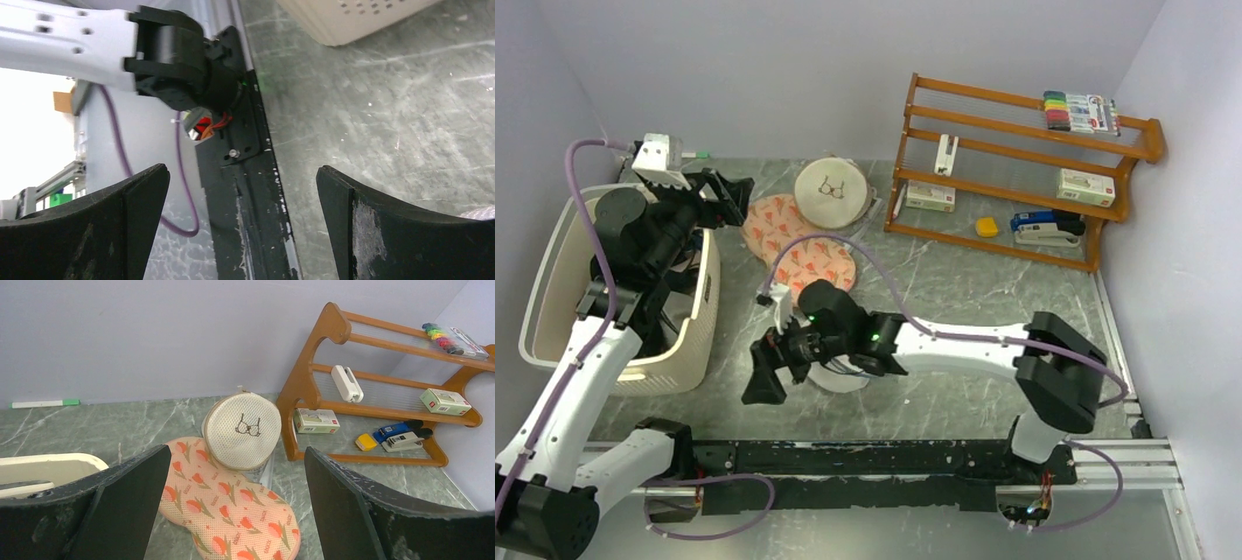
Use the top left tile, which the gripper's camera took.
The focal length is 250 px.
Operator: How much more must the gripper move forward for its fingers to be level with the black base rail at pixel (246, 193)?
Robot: 3 in
